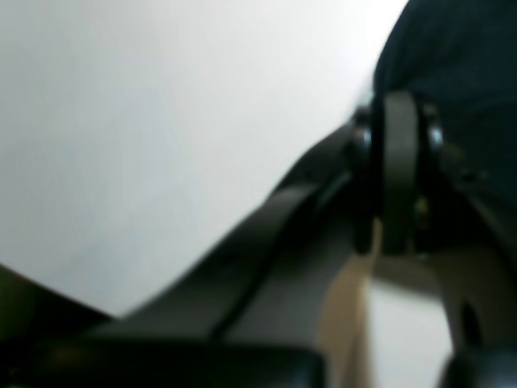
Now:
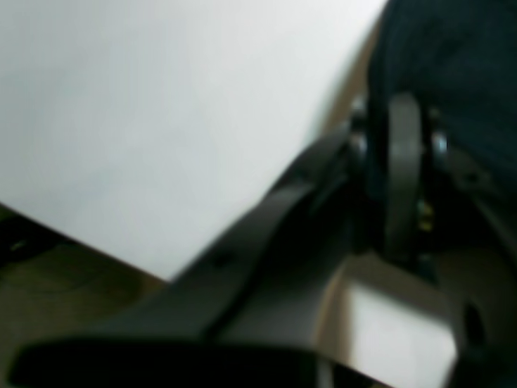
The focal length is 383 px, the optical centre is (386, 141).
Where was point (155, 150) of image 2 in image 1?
[135, 182]
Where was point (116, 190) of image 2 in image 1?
[94, 227]
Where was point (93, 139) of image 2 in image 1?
[72, 176]
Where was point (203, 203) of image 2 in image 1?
[185, 230]
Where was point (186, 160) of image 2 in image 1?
[166, 189]
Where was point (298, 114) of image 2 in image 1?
[277, 130]
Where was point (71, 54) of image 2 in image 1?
[53, 96]
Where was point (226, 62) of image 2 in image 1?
[204, 90]
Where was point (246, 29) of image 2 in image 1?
[222, 58]
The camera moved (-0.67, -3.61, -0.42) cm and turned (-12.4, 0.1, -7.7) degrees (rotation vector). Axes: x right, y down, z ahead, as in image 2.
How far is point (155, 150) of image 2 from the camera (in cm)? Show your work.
Same point in image 1: (135, 182)
Lens distortion: small
Corrected for the turn = (135, 182) rotated by (12.4, -0.1, 7.7) degrees = (134, 64)
Disparity in y = 64 − 150 = -86 px
Pixels from centre = 64 − 141 = -77 px
Depth = (focal length × move down − pixels from centre × move ahead) ÷ disparity = (383 × (-3.61) − (-77) × (-0.42)) ÷ (-86) = (-1382.63 − 32.34) ÷ (-86) = -1414.97 ÷ (-86) = 16.5 cm
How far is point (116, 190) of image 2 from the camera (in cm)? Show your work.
Same point in image 1: (94, 227)
Lens distortion: small
Corrected for the turn = (94, 227) rotated by (12.4, -0.1, 7.7) degrees = (94, 104)
Disparity in y = 104 − 190 = -86 px
Pixels from centre = 104 − 141 = -37 px
Depth = (focal length × move down − pixels from centre × move ahead) ÷ disparity = (383 × (-3.61) − (-37) × (-0.42)) ÷ (-86) = (-1382.63 − 15.54) ÷ (-86) = -1398.17 ÷ (-86) = 16.3 cm
